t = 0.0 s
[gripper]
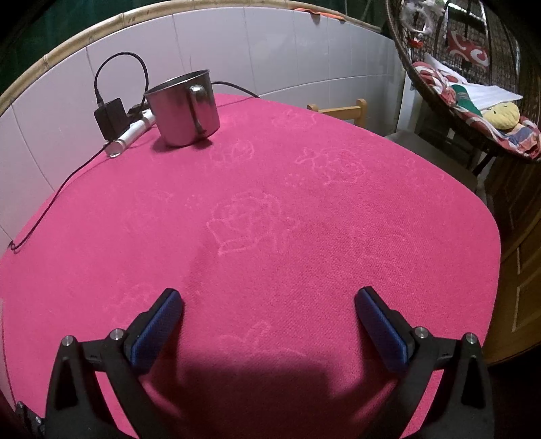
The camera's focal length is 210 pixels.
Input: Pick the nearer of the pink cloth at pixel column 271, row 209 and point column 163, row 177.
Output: The pink cloth at pixel column 271, row 209, by the look of it.
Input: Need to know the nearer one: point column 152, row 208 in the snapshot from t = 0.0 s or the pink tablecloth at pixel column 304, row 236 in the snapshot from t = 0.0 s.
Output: It looks like the pink tablecloth at pixel column 304, row 236 in the snapshot from t = 0.0 s is nearer.
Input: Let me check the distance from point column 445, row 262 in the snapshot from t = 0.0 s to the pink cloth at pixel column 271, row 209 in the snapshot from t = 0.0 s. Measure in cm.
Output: I get 14.7 centimetres.
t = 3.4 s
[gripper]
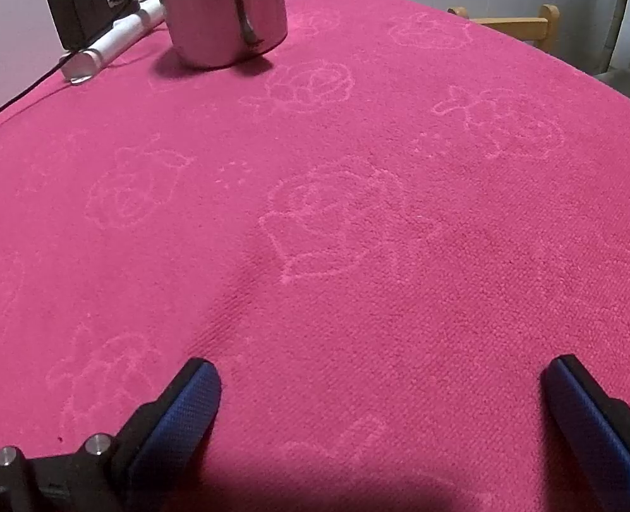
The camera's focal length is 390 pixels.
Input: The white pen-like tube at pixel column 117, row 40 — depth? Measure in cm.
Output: I'd say 29.1 centimetres.
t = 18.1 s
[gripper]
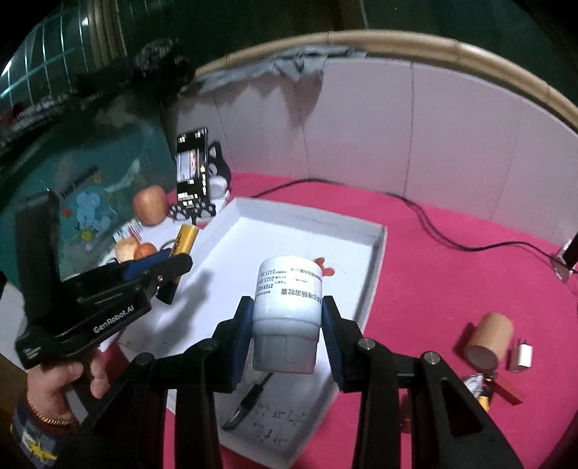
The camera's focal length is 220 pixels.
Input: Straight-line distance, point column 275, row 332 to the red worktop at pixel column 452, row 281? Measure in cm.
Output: About 27.2 centimetres, straight-line.
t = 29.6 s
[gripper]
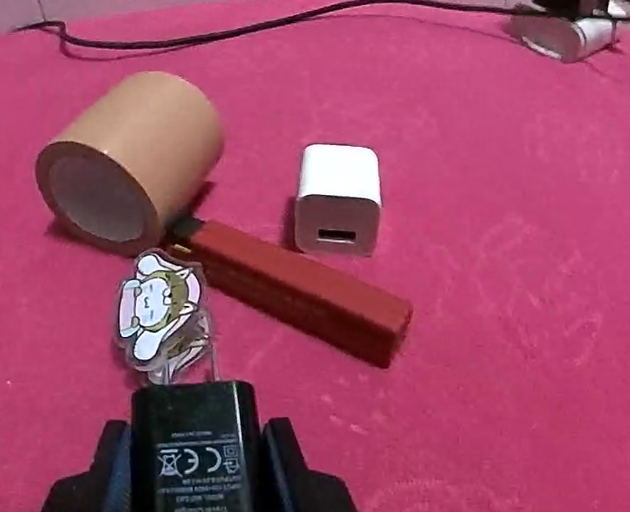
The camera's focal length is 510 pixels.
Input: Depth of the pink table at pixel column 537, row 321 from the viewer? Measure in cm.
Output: Roughly 15.7 centimetres from the viewpoint.
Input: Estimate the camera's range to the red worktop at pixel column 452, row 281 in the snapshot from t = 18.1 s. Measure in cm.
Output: About 23.9 centimetres from the camera.
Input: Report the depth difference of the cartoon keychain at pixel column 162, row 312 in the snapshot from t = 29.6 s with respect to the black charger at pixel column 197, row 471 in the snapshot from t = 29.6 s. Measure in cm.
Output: 3.5 centimetres behind.
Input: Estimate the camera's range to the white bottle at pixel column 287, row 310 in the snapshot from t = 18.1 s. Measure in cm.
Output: 9.9 centimetres.
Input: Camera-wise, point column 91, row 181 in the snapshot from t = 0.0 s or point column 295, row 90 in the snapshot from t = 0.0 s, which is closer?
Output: Point column 91, row 181 in the snapshot from t = 0.0 s is closer to the camera.
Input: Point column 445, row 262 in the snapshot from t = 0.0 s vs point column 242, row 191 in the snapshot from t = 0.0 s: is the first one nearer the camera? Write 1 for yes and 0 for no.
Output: 1
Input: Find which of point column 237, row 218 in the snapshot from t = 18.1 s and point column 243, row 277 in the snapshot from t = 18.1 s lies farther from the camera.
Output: I think point column 237, row 218 in the snapshot from t = 18.1 s.
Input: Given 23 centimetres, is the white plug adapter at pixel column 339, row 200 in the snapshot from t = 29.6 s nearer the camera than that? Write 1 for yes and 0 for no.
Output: 1
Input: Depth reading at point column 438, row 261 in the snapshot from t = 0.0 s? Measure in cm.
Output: Roughly 11.6 centimetres from the viewpoint.
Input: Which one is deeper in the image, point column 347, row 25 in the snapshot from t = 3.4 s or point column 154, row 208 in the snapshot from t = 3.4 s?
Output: Point column 347, row 25 in the snapshot from t = 3.4 s is deeper.
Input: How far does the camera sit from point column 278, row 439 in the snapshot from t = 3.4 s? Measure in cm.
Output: That's 10.9 centimetres.
